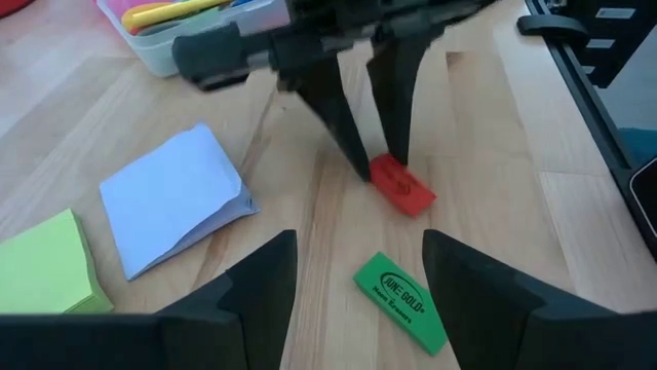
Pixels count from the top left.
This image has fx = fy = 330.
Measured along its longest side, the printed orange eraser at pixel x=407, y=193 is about 43 millimeters.
